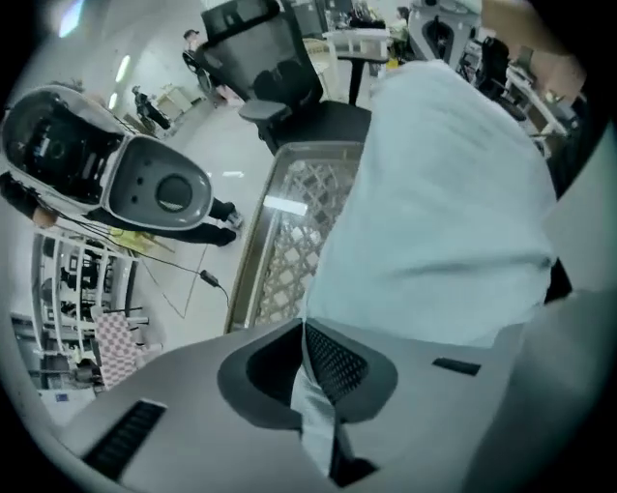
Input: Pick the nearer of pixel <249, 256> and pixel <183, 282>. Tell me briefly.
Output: Pixel <249, 256> is in front.
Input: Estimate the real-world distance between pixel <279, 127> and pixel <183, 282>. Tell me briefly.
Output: Roughly 63.1 inches in a straight line.
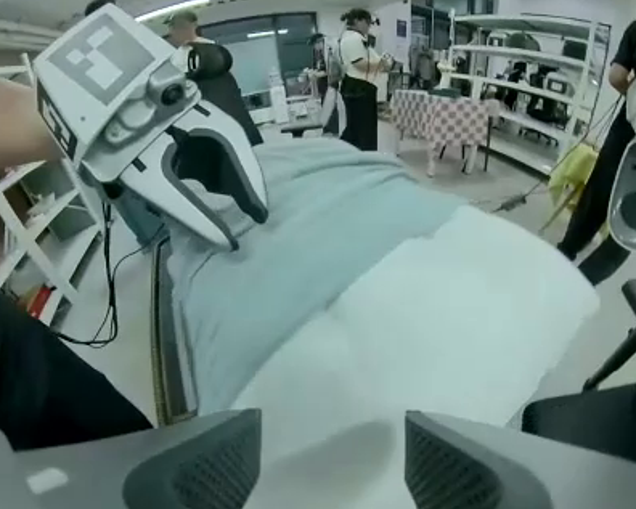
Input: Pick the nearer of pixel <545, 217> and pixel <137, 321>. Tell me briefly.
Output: Pixel <137, 321> is in front.
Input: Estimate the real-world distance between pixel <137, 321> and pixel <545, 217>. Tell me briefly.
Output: Roughly 125.7 inches in a straight line.
